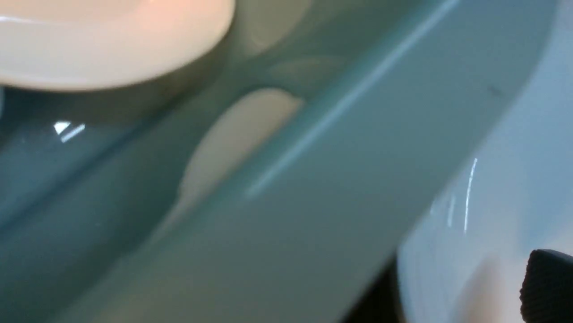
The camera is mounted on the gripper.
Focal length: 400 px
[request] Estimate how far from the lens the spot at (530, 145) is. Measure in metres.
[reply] About 0.143 metres.
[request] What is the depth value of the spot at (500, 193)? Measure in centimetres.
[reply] About 13.7 centimetres.
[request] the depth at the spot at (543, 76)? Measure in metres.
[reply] About 0.147 metres.
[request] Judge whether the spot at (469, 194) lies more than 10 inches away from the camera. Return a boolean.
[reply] False
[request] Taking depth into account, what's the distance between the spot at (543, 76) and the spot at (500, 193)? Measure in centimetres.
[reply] About 4.8 centimetres.
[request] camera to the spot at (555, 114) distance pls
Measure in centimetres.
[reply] About 14.8 centimetres.
